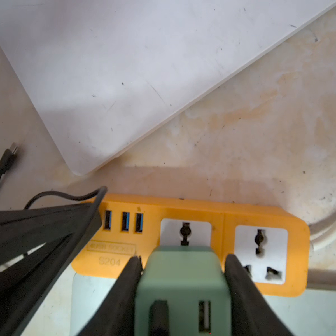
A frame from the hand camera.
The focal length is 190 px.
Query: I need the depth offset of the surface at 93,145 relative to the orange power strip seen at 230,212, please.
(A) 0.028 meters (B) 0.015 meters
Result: A
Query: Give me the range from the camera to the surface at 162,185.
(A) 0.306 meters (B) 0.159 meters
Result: B
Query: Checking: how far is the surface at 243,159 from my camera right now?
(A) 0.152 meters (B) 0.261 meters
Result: A
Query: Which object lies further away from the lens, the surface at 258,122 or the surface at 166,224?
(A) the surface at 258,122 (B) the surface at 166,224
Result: A
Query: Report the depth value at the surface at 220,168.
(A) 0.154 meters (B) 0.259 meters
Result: A
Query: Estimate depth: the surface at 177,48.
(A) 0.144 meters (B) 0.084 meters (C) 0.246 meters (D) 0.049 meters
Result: A
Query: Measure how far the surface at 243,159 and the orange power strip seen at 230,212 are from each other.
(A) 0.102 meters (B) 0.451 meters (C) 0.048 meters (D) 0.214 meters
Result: C
